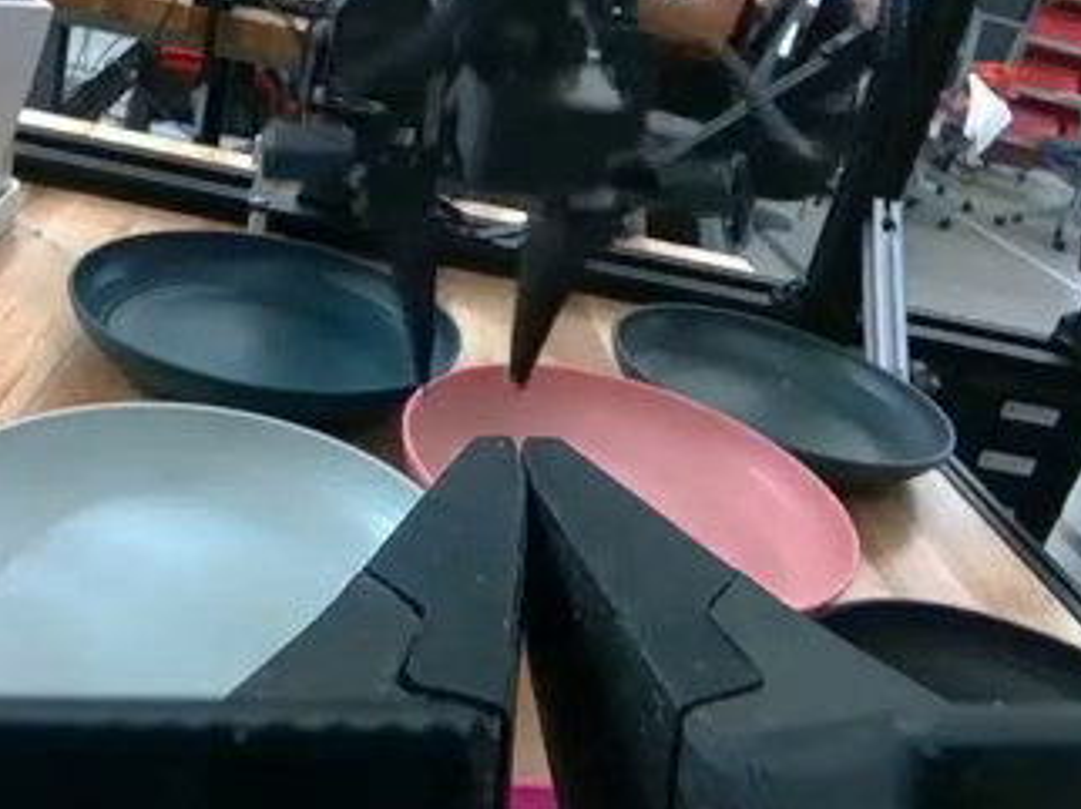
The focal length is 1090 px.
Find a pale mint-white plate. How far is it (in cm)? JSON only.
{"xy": [129, 542], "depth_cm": 40.7}
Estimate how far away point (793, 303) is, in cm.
81.2
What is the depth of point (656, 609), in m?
0.069
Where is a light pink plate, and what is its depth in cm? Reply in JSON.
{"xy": [679, 454], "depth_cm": 56.4}
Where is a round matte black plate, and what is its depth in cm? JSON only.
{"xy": [861, 424], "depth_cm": 66.3}
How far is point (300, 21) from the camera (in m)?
1.801
